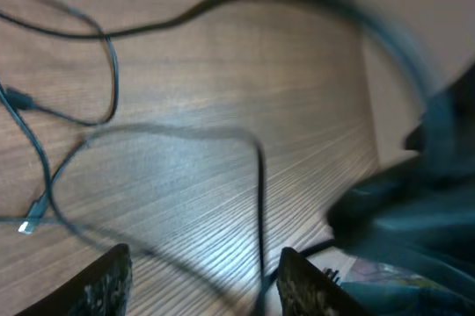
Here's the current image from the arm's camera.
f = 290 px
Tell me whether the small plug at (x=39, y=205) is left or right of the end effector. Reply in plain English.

That's left.

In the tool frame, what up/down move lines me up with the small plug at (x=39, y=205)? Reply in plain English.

Go 2.1 inches down.

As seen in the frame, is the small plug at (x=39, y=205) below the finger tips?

No.

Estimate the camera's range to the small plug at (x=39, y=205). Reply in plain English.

Depth: 8.3 inches.

